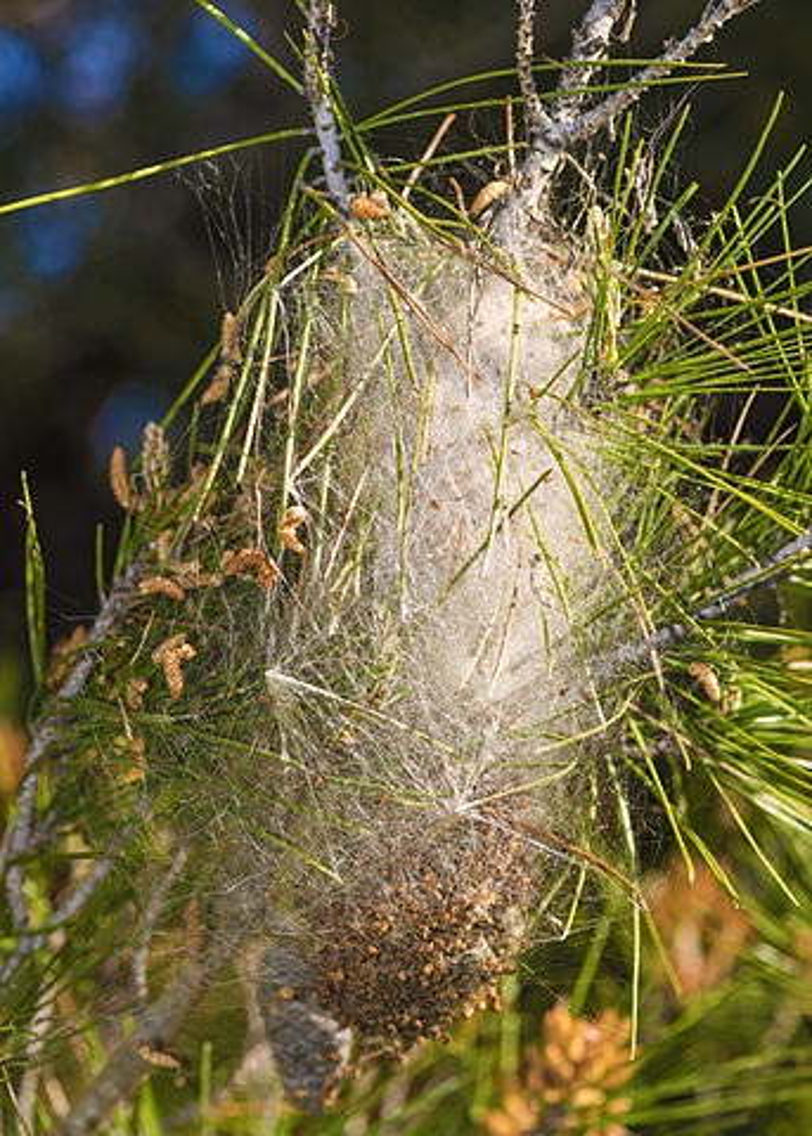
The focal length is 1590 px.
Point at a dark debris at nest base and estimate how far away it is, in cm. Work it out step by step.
Position in the image: (422, 940)
Edge pixels: (330, 1011), (529, 855)
Size in pixels = √((529 - 330)² + (1011 - 855)²) = 253 px
Physical size ≈ 6.0 cm
Depth = focal length × physical size / size in pixels = 1590 × 6.0 / 253 = 37.7 cm
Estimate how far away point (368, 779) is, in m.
0.38
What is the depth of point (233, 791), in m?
0.38
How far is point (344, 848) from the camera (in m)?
0.38
